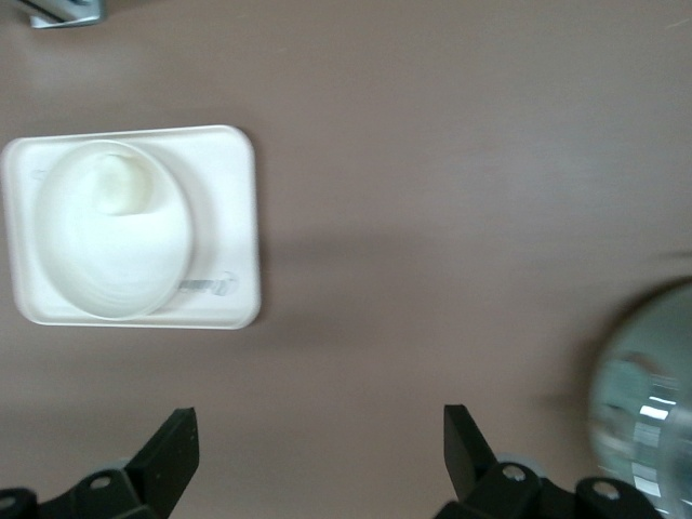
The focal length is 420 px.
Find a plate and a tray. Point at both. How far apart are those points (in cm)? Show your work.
Plate: pixel (109, 242), depth ≈ 47.9 cm
Tray: pixel (234, 234), depth ≈ 45.3 cm
Difference in the image plane ≈ 15.2 cm
Depth difference = 47.9 - 45.3 = 2.6 cm
Distance = √(difference in the image plane² + depth difference²) = √(15.2² + 2.6²) = 15.4 cm
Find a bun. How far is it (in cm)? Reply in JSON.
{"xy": [111, 187], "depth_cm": 44.3}
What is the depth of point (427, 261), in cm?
42.6
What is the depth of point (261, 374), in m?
0.471
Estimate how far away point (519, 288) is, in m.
0.414
